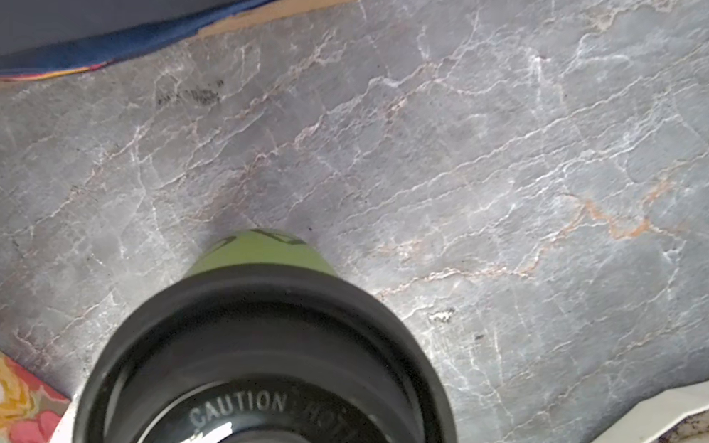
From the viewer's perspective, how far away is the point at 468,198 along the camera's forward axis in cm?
22.2

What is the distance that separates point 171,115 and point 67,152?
4.7cm

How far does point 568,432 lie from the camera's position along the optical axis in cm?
25.6

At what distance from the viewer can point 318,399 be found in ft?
0.305

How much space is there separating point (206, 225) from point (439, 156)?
10.2cm

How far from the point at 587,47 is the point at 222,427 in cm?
20.1

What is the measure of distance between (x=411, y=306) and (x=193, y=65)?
0.137m

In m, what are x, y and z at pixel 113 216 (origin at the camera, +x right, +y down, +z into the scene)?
(-0.105, -0.002, 0.192)

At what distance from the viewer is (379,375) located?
0.099 meters

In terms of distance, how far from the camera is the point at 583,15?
217 mm

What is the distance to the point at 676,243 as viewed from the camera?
246 mm

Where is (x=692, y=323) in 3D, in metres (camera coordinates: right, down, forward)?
(0.148, 0.045, 0.256)

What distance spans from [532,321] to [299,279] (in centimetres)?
16.9

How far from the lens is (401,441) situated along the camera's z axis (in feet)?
0.317

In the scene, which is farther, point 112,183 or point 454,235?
point 454,235

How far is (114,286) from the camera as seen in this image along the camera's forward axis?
0.649 ft

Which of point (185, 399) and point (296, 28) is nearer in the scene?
point (185, 399)

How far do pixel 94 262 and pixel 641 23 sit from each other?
24.3 cm

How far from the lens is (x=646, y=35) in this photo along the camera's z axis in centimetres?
22.4

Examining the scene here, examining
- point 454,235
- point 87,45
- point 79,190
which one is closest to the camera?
point 87,45

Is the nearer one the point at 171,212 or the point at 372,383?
the point at 372,383

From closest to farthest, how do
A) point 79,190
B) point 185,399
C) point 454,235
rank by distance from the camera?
1. point 185,399
2. point 79,190
3. point 454,235

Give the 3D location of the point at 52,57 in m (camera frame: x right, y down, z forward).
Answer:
(-0.098, -0.051, 0.141)
